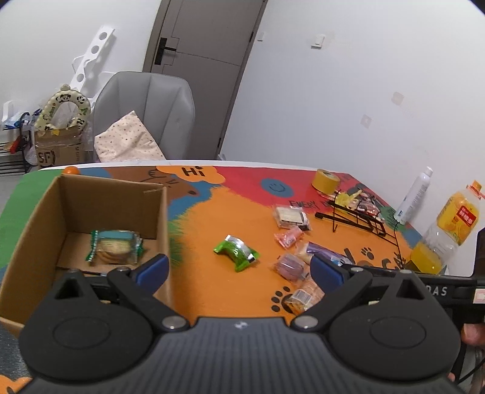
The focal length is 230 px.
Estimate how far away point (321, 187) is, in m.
0.66
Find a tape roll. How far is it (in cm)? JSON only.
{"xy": [326, 181], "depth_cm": 65.0}
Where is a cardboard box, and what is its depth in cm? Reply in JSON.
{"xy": [91, 218], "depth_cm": 27.2}
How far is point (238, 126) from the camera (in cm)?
193.6
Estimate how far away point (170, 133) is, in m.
0.97
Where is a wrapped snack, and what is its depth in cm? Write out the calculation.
Location: (237, 250)
Edges: (223, 240), (250, 265)
Size in pixels = sqrt((250 - 223)^2 + (265 - 240)^2) = 37 px
Physical size: about 5.7 cm
Distance from the camera = focal length * physical size / size in pixels = 230 * 5.7 / 37 = 35.4 cm
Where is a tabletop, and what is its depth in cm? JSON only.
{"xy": [212, 273], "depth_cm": 31.8}
